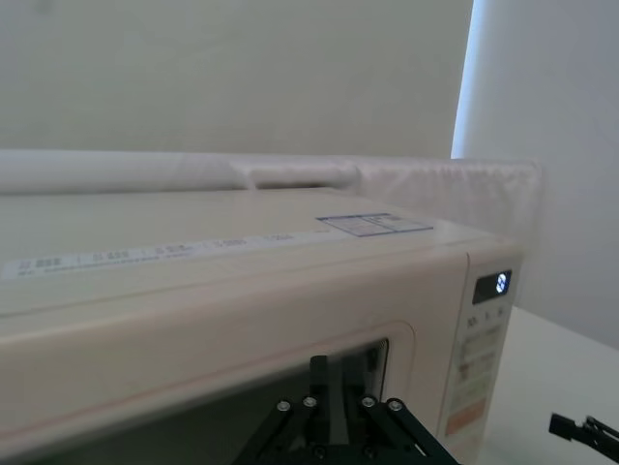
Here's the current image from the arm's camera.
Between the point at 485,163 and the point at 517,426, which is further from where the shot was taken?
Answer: the point at 485,163
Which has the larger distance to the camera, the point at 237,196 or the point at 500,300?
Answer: the point at 237,196
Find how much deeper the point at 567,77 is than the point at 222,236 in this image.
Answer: 21.9 in
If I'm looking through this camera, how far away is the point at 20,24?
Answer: 16.2 in
